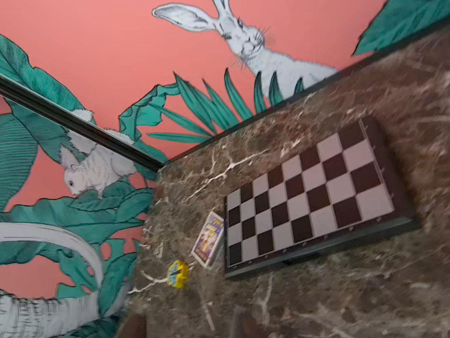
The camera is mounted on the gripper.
### How far forward is the folded chessboard at (313, 199), measured from the fingertips along where the gripper points in centimetres?
27.3 cm

### Estimate how far the folded chessboard at (313, 199) sits to the left or right of the gripper tips. Measure in centimetres.
16.9 cm right

